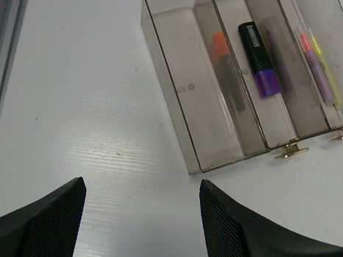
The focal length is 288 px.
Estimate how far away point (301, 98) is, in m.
0.355
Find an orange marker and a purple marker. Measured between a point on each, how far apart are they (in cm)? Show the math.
Orange marker: at (225, 68), depth ≈ 35.1 cm
Purple marker: at (259, 60), depth ≈ 37.6 cm
Offset in the image plane ≈ 5.4 cm
Depth offset = 37.6 − 35.1 = 2.5 cm
Total distance = √(offset in the image plane² + depth offset²) = √(5.4² + 2.5²) = 6.0 cm
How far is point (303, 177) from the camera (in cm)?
37.4
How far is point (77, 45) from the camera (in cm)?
37.3
